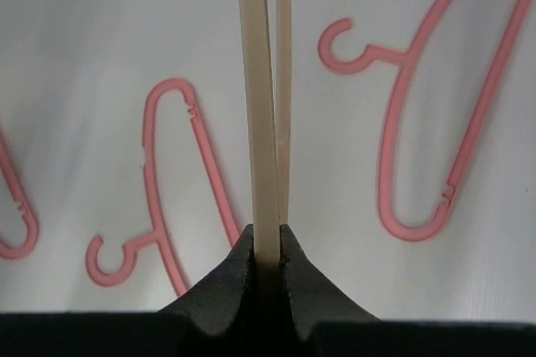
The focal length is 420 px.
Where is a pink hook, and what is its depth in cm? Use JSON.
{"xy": [375, 52], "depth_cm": 53.7}
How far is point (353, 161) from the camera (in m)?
0.518
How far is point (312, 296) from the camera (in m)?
0.083
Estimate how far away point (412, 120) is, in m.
0.509
